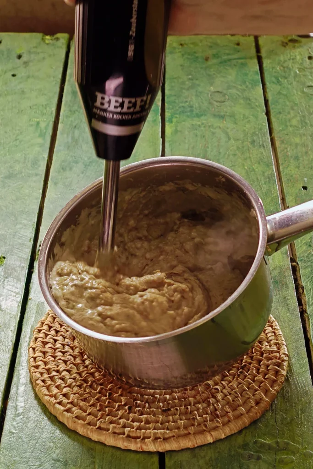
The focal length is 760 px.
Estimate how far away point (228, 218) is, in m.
0.636
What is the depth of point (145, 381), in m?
0.560
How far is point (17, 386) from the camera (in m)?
0.615
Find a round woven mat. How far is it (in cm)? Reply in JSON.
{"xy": [153, 407], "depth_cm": 58.7}
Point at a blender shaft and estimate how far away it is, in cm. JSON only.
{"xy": [109, 206], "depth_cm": 57.2}
